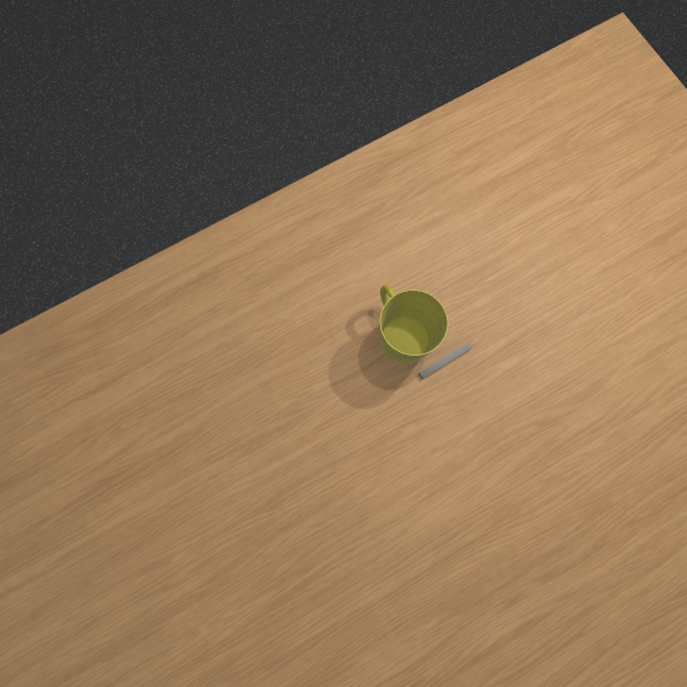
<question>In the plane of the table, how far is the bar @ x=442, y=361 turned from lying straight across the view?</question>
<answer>32°.</answer>
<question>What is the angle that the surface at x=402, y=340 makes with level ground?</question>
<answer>0°.</answer>
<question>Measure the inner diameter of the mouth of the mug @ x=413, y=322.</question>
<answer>94mm.</answer>
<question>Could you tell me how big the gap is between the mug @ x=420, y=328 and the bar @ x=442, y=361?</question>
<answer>18mm.</answer>
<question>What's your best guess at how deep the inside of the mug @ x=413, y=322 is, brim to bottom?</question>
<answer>110mm.</answer>
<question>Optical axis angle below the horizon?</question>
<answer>78°.</answer>
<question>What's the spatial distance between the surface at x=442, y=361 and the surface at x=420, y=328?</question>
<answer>65mm.</answer>
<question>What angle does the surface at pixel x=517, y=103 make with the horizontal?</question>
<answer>0°.</answer>
